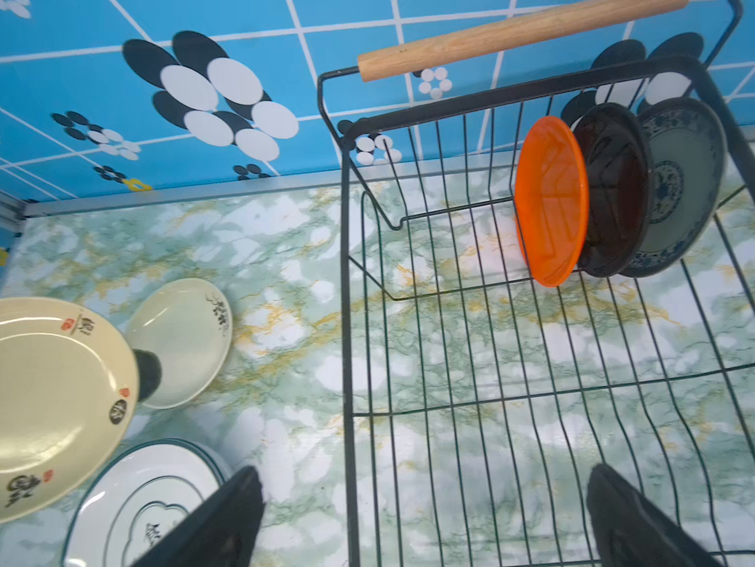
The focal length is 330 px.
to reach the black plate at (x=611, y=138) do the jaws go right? Yes.
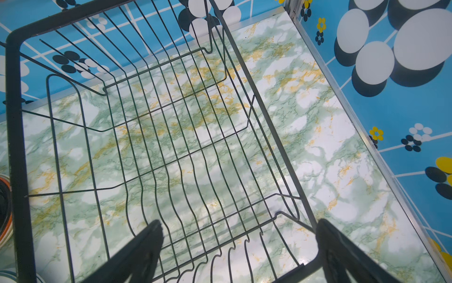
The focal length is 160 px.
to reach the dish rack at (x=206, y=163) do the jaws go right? No.
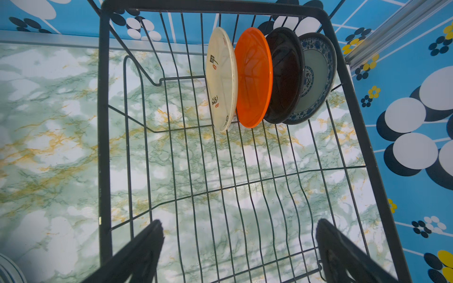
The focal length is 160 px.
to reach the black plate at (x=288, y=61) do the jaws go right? Yes.
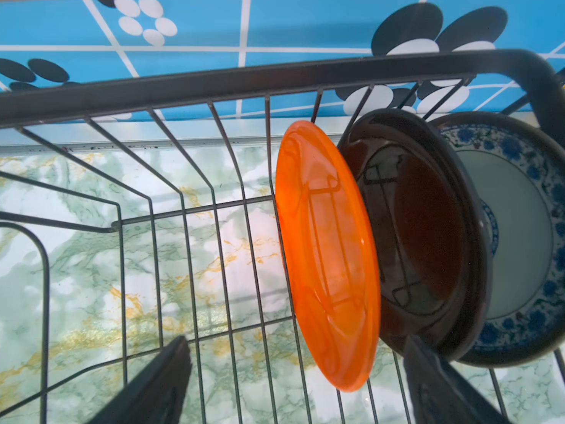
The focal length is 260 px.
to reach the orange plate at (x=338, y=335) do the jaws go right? Yes.
